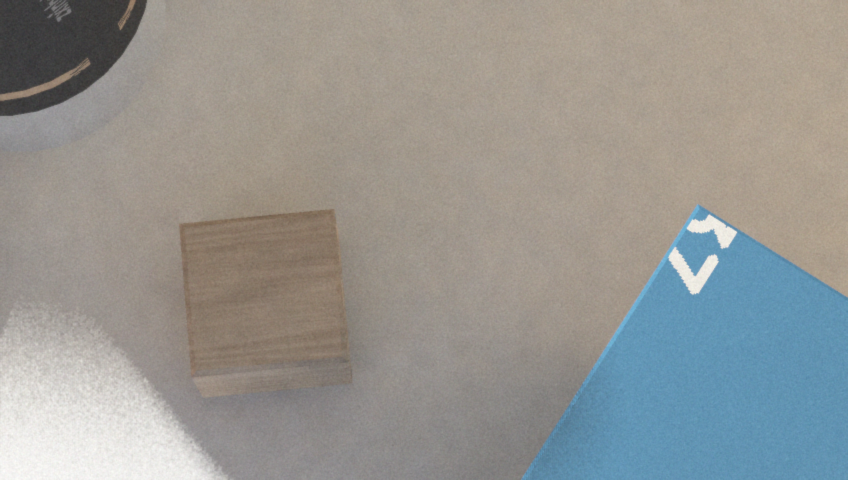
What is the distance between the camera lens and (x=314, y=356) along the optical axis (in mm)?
681

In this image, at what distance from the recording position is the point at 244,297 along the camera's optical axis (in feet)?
2.24

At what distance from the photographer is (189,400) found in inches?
28.30

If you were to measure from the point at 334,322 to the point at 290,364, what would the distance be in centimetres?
1.5

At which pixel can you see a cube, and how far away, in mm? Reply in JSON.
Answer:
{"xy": [265, 303], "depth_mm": 684}

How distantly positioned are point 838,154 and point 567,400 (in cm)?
9.9

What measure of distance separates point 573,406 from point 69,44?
7.65 inches

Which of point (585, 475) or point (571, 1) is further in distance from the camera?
point (571, 1)

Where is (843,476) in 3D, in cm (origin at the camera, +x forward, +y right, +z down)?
(51.6, 7.9, 4.5)

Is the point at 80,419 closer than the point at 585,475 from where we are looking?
No

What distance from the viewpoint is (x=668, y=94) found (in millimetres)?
735

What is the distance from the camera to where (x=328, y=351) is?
68.1 centimetres

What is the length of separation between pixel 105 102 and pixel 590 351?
144mm

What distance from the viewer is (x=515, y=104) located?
73.4cm

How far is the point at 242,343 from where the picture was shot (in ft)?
2.24

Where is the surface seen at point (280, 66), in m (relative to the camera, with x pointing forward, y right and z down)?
(0.737, -0.039, -0.047)

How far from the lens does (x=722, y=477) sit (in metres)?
0.52

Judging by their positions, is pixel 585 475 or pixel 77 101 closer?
pixel 585 475
